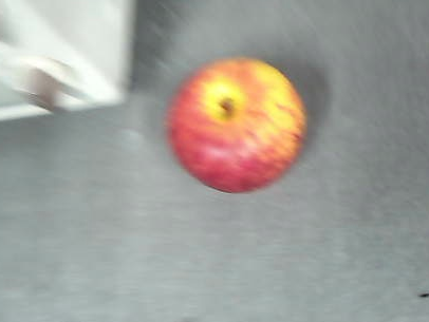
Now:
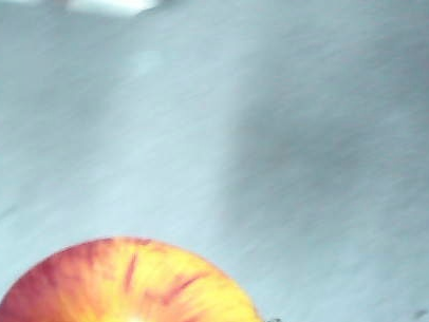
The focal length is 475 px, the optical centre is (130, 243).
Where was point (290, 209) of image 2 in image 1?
[265, 226]
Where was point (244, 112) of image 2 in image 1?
hidden
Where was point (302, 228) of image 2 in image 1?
[281, 240]
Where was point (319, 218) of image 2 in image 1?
[294, 226]
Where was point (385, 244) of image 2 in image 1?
[362, 235]
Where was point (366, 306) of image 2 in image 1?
[361, 298]
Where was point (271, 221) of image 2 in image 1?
[251, 240]
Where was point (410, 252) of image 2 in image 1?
[389, 237]
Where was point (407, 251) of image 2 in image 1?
[385, 237]
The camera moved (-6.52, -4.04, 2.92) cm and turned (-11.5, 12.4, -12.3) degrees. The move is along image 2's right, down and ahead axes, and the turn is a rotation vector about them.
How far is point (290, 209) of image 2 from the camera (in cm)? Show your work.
In image 1: (265, 226)
Lens distortion: small
With the camera's turn undone = (265, 226) rotated by (11.5, -12.4, 12.3) degrees = (172, 150)
Disparity in x = 172 - 290 = -118 px
Pixels from centre = 172 - 130 = 42 px
Depth = (focal length × move right - pixels from centre × move ahead) / disparity = (475 × (-6.52) - 42 × 2.92) / (-118) = (-3097 - 122.64) / (-118) = -3219.64 / (-118) = 27.3 cm
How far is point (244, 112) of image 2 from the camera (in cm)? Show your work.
In image 1: hidden, so can't triangulate
Estimated depth ≈ 28.0 cm
